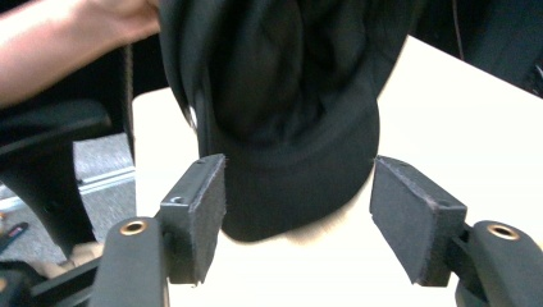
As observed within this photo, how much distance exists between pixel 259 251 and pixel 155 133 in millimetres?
256

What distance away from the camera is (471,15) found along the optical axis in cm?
133.8

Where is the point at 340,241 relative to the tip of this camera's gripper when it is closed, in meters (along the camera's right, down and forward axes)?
(0.060, 0.081, 0.165)

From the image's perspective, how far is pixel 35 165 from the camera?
0.402 m

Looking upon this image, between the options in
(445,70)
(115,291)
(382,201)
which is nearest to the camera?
(115,291)

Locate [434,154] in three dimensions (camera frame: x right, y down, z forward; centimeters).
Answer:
(20.8, 0.1, 35.1)

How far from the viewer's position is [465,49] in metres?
1.422

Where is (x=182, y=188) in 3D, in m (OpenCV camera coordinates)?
(-0.024, 0.010, 0.076)

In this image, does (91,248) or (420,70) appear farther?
(420,70)

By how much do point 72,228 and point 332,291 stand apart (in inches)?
18.74

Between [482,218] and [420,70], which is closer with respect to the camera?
[482,218]

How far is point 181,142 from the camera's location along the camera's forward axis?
405mm

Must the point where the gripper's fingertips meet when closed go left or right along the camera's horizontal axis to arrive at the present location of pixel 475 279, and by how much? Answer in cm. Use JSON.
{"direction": "right", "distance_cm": 3.5}

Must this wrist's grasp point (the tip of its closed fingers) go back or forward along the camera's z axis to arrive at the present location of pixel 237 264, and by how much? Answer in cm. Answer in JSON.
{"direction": "forward", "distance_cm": 15.6}

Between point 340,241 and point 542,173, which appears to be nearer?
point 340,241

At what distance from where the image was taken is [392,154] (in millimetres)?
357

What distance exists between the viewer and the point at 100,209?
3.647 ft

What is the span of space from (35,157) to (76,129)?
0.065m

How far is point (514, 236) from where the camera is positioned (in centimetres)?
6.0

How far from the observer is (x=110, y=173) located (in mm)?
1216

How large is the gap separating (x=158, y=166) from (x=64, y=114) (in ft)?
0.598

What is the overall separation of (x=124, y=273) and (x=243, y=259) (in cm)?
23.7

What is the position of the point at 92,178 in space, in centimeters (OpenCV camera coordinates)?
(-77.2, 11.0, 119.9)

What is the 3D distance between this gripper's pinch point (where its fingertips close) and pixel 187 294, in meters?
0.203

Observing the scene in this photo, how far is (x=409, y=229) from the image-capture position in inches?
3.05

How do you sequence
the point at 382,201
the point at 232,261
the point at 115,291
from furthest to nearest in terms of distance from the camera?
the point at 232,261 → the point at 382,201 → the point at 115,291

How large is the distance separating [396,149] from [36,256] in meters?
1.255
